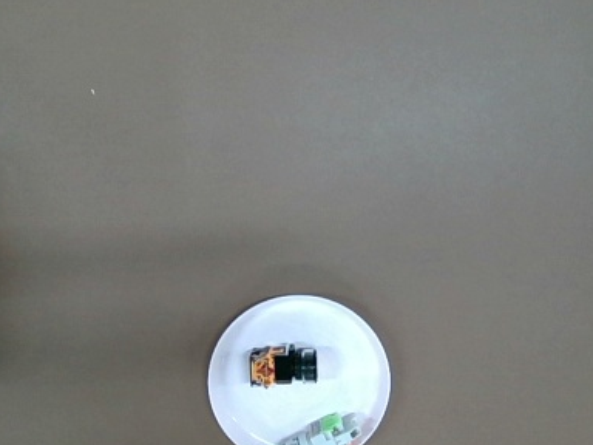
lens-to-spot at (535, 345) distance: 60.8 cm
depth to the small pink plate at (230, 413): 60.8 cm
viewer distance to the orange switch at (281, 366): 58.0 cm
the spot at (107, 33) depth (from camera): 58.6 cm
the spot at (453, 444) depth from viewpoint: 61.8 cm
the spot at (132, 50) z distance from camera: 58.6 cm
